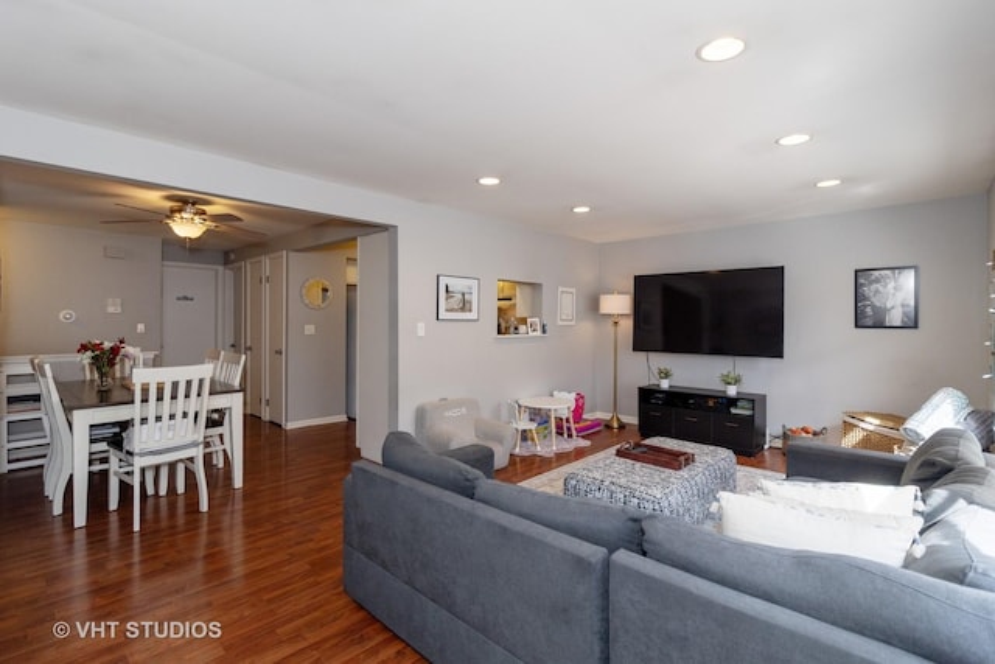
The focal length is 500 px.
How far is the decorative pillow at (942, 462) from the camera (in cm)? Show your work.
Endpoints: (899, 483), (983, 451)
Physical size ≈ 37.8 cm
Apparent size = √((983 - 899)² + (483 - 451)²) = 90 px
Depth = focal length × physical size / apparent size = 500 × 37.8 / 90 = 210.0 cm
